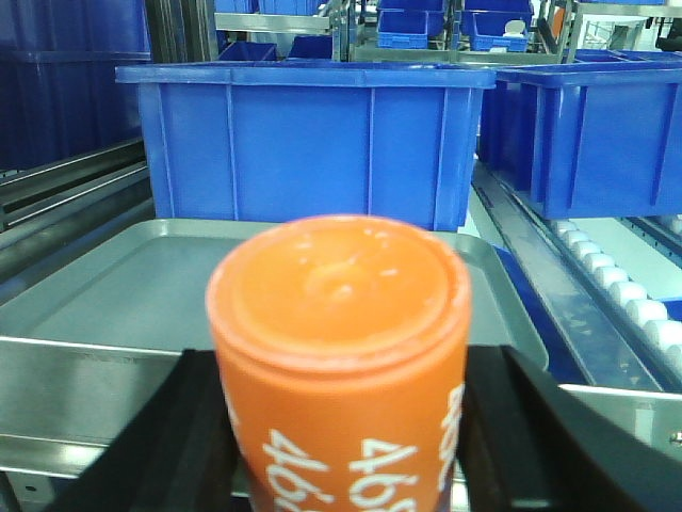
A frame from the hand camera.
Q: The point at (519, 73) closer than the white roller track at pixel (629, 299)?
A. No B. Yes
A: A.
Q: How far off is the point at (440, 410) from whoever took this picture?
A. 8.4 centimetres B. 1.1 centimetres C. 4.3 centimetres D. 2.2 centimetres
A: A.
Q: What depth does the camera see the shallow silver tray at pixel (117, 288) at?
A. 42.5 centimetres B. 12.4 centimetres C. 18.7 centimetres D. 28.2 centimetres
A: A.
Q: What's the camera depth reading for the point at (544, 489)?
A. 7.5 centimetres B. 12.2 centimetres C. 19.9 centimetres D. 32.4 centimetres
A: A.
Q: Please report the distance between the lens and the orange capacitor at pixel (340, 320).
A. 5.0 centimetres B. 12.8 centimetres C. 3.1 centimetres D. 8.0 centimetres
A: D.
